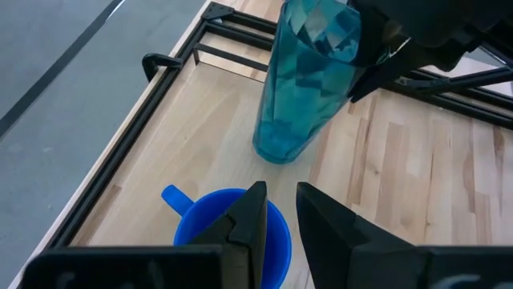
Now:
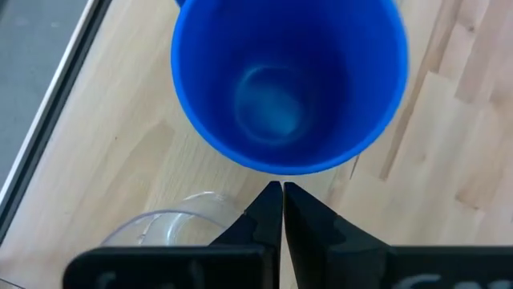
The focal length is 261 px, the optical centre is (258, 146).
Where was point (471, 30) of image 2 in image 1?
[378, 171]
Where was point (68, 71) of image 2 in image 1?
[72, 213]
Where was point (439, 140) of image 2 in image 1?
hidden
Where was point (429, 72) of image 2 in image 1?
[354, 202]
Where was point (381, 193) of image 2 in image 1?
out of view
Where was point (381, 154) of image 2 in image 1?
hidden
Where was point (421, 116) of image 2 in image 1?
hidden
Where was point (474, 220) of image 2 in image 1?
out of view
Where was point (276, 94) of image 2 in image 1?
hidden
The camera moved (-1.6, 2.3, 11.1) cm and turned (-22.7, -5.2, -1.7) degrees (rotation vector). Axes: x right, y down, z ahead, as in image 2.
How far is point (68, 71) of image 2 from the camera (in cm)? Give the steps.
In image 1: (72, 213)
Lens distortion: small
Corrected for the turn = (72, 213) rotated by (22.7, 5.2, 1.7) degrees = (108, 102)
Parallax in x = 108 − 68 = 40 px
Pixels from centre = 108 − 258 = -150 px
Depth = (focal length × move right − pixels from centre × move ahead) ÷ parallax = (261 × (-1.6) − (-150) × 11.1) ÷ 40 = (-417.6 − (-1665)) ÷ 40 = 1247.4 ÷ 40 = 31.2 cm
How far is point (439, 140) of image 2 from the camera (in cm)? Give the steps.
In image 1: hidden, so can't triangulate
Depth ≈ 37.2 cm
